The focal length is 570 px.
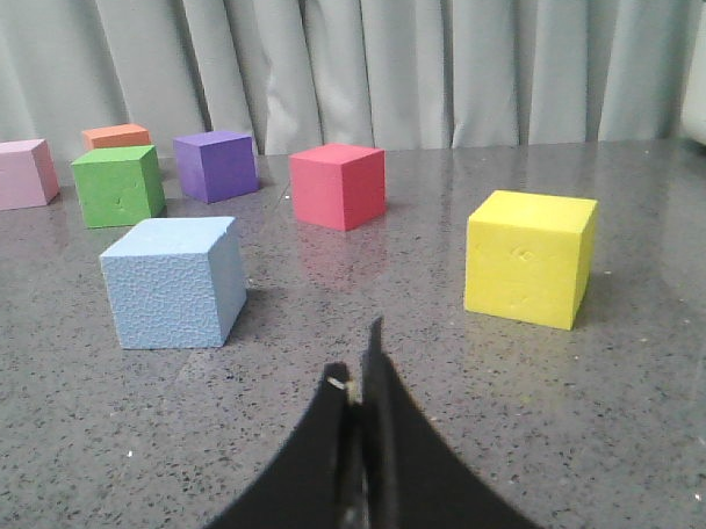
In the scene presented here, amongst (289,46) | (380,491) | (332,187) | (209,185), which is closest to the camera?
(380,491)

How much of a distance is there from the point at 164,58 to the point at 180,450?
1.986 feet

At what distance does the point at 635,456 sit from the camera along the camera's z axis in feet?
0.774

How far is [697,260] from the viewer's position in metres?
0.402

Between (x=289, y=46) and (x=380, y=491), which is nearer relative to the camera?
(x=380, y=491)

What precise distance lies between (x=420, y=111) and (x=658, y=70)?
0.295 m

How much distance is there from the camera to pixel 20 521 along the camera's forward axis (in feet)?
0.725

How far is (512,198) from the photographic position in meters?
0.356

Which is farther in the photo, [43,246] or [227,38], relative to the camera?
[227,38]

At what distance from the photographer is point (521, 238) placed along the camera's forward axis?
317 mm

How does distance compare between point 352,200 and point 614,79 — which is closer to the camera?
point 352,200

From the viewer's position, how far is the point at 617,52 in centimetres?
70.3

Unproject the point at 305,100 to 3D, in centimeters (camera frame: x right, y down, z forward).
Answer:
(-6.2, -21.5, 74.5)

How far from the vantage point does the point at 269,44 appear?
71.6cm

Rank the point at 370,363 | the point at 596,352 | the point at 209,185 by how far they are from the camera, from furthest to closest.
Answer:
1. the point at 209,185
2. the point at 596,352
3. the point at 370,363

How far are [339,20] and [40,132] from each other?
17.23 inches

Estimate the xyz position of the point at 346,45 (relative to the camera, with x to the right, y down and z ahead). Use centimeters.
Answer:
(-0.8, -27.4, 71.0)

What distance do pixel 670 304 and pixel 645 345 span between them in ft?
0.179

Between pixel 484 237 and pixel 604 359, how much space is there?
0.088 metres

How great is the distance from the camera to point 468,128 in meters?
0.748

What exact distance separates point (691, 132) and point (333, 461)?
0.710 metres

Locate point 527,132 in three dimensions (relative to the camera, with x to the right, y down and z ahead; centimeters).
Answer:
(23.3, -17.6, 76.2)

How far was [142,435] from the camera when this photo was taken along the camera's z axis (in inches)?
10.35
